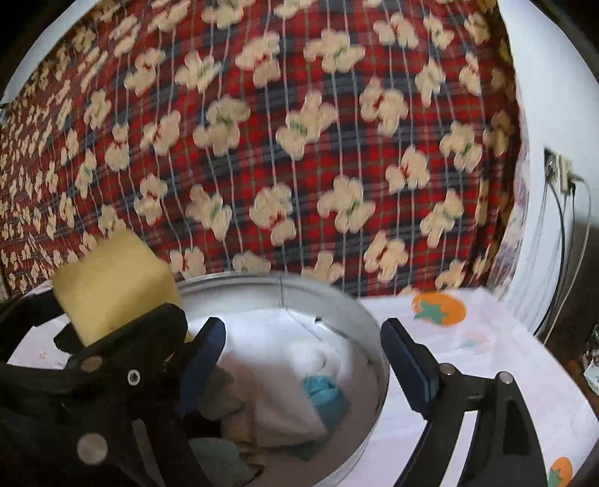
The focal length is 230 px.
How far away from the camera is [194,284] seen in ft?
0.91

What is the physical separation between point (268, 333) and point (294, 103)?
279 mm

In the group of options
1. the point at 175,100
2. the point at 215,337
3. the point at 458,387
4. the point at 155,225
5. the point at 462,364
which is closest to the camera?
the point at 458,387

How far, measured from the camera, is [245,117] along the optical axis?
23.5 cm

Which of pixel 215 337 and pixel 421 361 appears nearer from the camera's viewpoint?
pixel 421 361

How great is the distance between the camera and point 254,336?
261mm

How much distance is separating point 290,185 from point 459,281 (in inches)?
12.53

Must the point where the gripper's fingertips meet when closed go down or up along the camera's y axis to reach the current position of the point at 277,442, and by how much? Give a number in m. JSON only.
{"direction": "down", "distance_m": 0.089}

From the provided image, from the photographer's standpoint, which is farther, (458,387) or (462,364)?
(462,364)

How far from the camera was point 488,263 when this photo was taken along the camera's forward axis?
0.983 feet

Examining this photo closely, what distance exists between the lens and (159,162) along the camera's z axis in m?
0.25

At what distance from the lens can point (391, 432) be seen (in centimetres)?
13.9

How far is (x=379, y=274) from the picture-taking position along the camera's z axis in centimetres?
33.4

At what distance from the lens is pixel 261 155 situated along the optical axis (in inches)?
10.17

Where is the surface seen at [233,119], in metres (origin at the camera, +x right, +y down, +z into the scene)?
(-0.084, -0.169, 0.234)

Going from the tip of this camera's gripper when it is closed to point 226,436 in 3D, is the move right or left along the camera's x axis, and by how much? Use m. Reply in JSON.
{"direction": "left", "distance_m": 0.054}

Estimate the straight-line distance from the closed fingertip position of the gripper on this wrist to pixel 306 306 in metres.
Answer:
0.16

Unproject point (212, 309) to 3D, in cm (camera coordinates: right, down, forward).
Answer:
(-12.3, 7.0, 29.5)

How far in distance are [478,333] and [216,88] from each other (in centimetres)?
46.3

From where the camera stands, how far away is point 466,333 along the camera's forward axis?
0.23 m

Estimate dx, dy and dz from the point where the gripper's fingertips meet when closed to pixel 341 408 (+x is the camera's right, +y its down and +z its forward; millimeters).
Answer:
(30, 82, 23)

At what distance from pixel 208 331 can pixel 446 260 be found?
1.158ft

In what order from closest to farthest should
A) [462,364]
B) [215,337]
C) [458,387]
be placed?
[458,387] < [215,337] < [462,364]

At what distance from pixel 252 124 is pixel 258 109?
0.02 m

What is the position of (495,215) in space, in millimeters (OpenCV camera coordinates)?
(308, -68, 267)

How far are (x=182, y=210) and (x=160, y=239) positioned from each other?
6.6 cm

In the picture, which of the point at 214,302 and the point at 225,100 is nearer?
the point at 225,100
